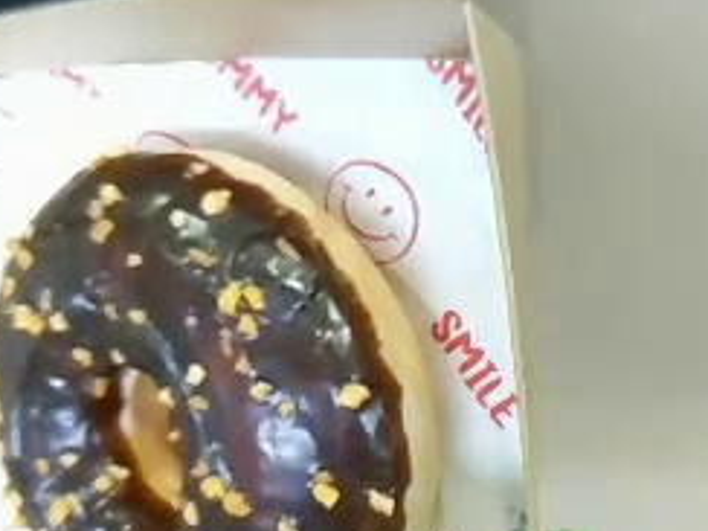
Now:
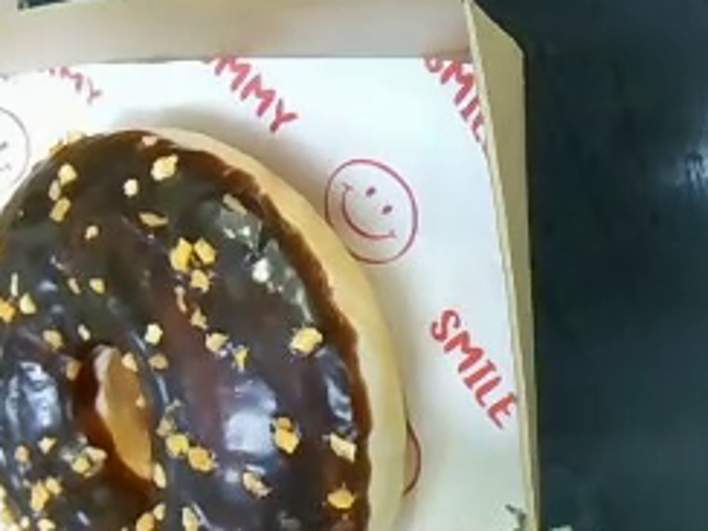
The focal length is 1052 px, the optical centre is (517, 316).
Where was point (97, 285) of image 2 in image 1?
moved
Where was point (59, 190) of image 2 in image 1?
moved
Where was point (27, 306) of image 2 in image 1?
moved
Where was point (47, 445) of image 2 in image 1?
moved
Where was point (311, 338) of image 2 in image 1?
moved
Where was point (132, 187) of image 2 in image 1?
moved
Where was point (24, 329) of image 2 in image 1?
moved
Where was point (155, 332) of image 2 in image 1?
moved
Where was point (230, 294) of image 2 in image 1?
moved
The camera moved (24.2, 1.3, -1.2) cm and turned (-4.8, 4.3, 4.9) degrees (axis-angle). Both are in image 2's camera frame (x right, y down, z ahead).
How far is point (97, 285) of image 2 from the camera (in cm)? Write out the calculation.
Match in image 1: it moved, so can't triangulate
Estimated depth ≈ 15.0 cm
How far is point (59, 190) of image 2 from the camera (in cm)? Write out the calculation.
Match in image 1: it moved, so can't triangulate
Estimated depth ≈ 15.1 cm
